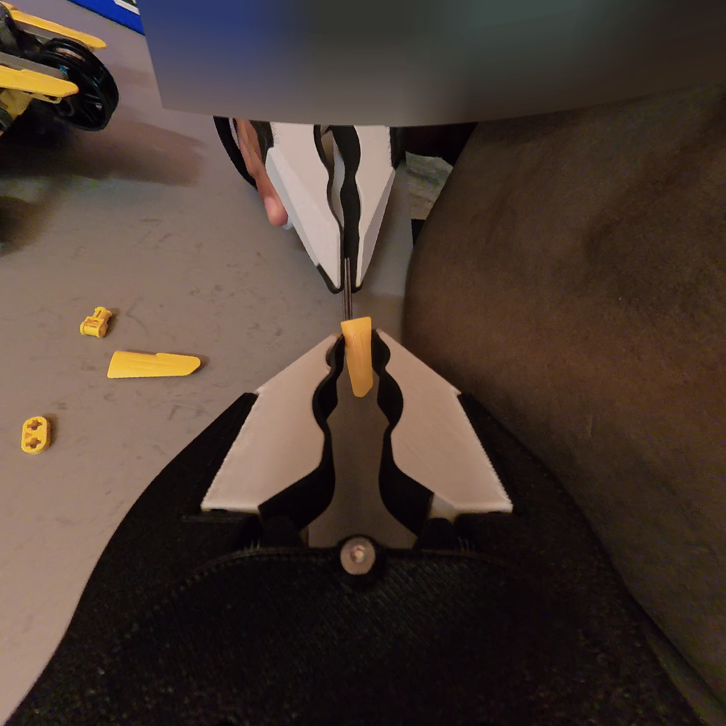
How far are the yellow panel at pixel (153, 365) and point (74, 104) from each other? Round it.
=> 5 inches.
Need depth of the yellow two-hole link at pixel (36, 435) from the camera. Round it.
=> 5 inches.
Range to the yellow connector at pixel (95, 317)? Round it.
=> 6 inches.
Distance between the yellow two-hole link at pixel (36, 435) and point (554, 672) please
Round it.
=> 7 inches.
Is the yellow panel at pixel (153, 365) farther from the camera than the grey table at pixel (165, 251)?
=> No.
